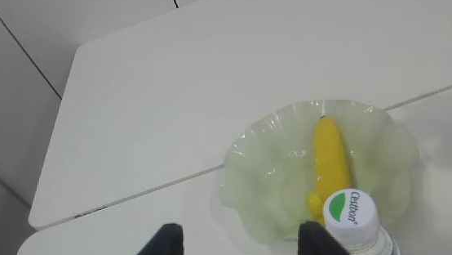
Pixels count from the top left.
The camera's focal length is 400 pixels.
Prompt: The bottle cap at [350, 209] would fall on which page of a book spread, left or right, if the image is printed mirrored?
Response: Left

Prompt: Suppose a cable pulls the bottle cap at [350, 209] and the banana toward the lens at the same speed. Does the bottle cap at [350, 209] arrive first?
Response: Yes

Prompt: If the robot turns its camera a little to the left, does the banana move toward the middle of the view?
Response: No

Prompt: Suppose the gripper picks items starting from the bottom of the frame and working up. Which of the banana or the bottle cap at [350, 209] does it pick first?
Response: The bottle cap

